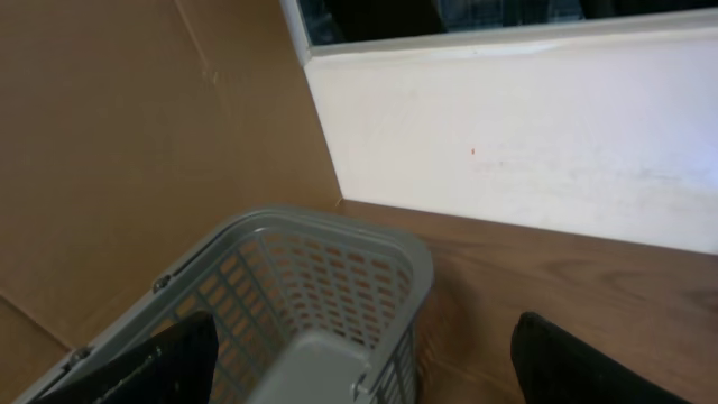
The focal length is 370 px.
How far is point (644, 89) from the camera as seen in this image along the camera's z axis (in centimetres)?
51.7

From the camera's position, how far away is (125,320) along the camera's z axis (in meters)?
0.392

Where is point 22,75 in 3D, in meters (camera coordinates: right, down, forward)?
(-0.365, -0.136, 0.389)

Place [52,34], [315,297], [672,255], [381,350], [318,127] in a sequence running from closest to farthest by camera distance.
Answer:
[381,350] < [52,34] < [315,297] < [672,255] < [318,127]

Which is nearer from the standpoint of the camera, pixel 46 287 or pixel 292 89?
pixel 46 287

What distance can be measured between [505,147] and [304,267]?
0.425 m

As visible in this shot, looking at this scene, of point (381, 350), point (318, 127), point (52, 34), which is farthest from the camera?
point (318, 127)

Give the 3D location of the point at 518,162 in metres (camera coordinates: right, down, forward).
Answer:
(0.292, -0.075, 0.674)

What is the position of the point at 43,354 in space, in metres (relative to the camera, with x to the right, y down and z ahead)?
(-0.388, 0.185, 0.440)

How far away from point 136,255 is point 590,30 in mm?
729

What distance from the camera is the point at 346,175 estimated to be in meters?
0.918

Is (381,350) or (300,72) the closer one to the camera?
(381,350)

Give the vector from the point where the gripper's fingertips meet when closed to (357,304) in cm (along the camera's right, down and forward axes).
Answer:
(-0.5, 10.8, 40.8)

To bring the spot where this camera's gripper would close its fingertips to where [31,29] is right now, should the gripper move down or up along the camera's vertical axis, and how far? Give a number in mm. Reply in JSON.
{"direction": "up", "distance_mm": 220}

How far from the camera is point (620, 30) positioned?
49.9 cm

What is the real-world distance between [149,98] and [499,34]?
54.3 cm

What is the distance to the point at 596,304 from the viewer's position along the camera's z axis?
58.1 centimetres

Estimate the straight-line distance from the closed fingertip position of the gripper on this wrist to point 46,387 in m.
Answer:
0.404

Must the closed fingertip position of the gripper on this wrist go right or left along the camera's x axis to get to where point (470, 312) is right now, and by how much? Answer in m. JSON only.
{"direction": "right", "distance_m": 0.187}

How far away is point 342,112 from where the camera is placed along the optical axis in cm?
80.6

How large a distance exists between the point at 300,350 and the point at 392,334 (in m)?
0.345

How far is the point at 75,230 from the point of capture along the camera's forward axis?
451mm

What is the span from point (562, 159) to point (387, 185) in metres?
0.377

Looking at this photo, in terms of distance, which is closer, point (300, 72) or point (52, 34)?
point (52, 34)

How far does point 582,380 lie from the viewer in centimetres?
6.4

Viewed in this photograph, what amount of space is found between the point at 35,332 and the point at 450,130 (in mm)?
690

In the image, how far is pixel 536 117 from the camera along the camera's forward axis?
612 millimetres
